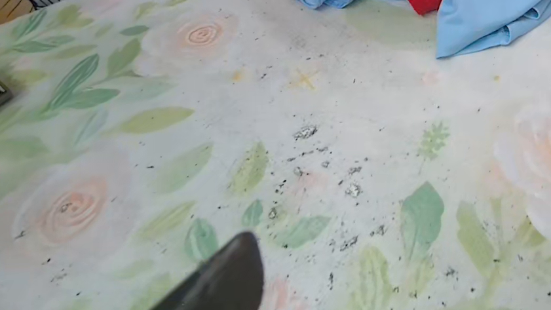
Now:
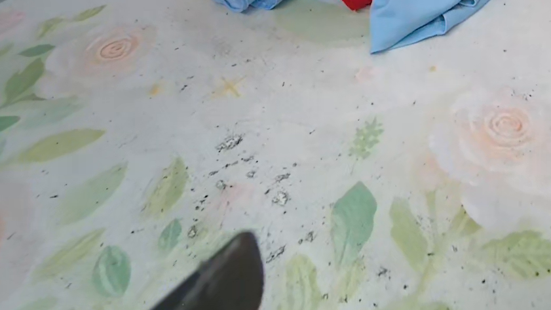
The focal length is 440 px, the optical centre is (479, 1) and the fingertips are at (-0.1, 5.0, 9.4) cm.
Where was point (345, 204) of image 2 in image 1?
[414, 202]
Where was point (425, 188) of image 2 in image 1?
[490, 195]
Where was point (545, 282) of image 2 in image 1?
out of view
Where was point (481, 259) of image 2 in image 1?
[546, 271]
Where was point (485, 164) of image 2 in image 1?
[549, 178]
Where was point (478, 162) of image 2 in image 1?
[542, 174]
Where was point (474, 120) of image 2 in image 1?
[537, 132]
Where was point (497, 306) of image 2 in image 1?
out of view
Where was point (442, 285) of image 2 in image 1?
[508, 292]
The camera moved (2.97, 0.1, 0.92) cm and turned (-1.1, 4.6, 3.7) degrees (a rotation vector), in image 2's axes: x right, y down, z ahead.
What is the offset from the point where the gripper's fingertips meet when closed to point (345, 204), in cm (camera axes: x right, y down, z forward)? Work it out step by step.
Same point in image 1: (414, 202)
Lens distortion: small
With the camera's turn undone = (414, 202) rotated by (1.1, -4.6, -3.7) degrees = (391, 200)
Disparity in x = 391 - 345 = 46 px
Pixels from centre = 391 - 479 = -88 px
Depth = (focal length * move right - pixels from centre * move ahead) / disparity = (440 * 2.97 - (-88) * 0.92) / 46 = (1306.8 - (-80.96)) / 46 = 1387.76 / 46 = 30.2 cm
Right of the camera: about -9.2 cm
Down from the camera: about 13.0 cm
From the fingertips = (right, down, depth) - fingertips = (-9.2, 13.0, 30.2) - (-0.1, 5.0, 9.4) = (-9.1, 8.0, 20.8) cm
Between the fingers? no
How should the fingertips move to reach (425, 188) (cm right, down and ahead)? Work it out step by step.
Same point in image 1: (490, 195)
Lens distortion: small
With the camera's turn undone = (490, 195) rotated by (1.1, -4.6, -3.7) degrees = (467, 185)
Disparity in x = 467 - 425 = 42 px
Pixels from centre = 467 - 479 = -12 px
Depth = (focal length * move right - pixels from centre * move ahead) / disparity = (440 * 2.97 - (-12) * 0.92) / 42 = (1306.8 - (-11.04)) / 42 = 1317.84 / 42 = 31.4 cm
Right of the camera: about -3.9 cm
Down from the camera: about 12.5 cm
From the fingertips = (right, down, depth) - fingertips = (-3.9, 12.5, 31.4) - (-0.1, 5.0, 9.4) = (-3.8, 7.5, 22.0) cm
Between the fingers? no
